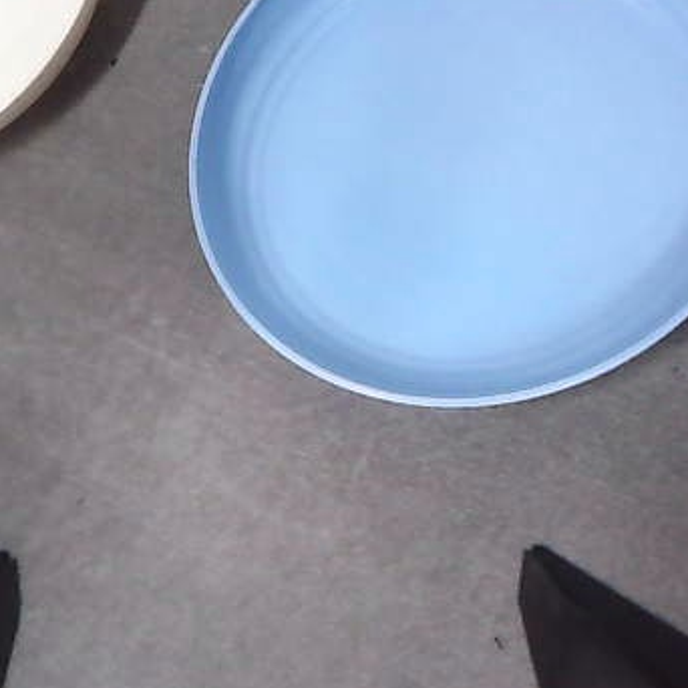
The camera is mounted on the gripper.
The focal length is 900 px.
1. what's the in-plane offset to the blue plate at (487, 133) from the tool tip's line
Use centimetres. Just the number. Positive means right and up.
+8.0, +2.9
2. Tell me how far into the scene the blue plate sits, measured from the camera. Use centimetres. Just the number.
33.4
